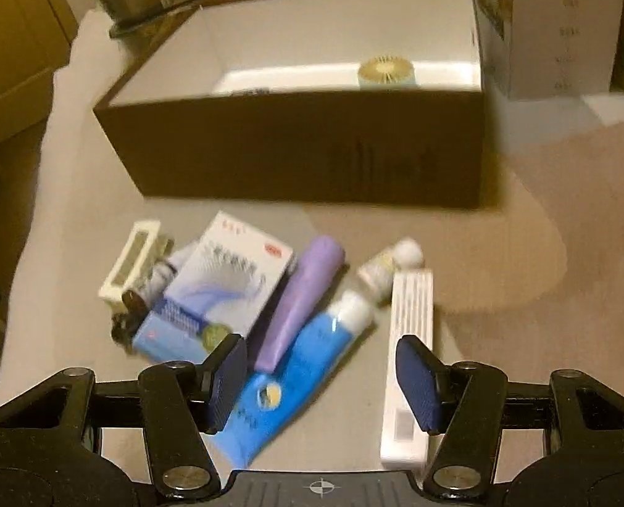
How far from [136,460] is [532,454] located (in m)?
0.263

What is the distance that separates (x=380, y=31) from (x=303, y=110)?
0.250 meters

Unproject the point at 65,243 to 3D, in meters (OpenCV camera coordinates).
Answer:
(-0.269, -0.008, 0.454)

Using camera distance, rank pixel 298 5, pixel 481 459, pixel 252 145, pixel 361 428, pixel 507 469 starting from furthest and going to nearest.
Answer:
pixel 298 5
pixel 252 145
pixel 361 428
pixel 507 469
pixel 481 459

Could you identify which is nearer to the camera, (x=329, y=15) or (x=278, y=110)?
(x=278, y=110)

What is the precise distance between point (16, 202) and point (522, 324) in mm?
1648

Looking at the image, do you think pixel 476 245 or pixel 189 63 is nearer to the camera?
pixel 476 245

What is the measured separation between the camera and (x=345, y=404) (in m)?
0.292

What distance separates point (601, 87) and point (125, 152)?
0.516m

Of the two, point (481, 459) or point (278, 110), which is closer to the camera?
point (481, 459)

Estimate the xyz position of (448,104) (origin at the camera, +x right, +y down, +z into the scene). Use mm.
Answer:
(93, -101, 294)

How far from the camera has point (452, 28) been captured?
47.0 cm

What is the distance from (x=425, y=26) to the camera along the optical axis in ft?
1.569

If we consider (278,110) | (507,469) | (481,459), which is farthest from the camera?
(278,110)

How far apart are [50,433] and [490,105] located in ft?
1.614

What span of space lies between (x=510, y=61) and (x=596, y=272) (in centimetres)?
24.1

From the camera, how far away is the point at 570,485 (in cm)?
5.2

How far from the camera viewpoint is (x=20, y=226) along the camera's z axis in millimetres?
1309

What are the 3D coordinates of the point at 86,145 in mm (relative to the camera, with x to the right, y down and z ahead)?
(-314, -146, 574)

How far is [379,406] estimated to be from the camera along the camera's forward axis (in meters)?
0.287

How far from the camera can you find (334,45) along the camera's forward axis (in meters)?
0.532

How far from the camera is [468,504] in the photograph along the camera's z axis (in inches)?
2.17

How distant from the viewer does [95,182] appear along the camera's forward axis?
20.15 inches
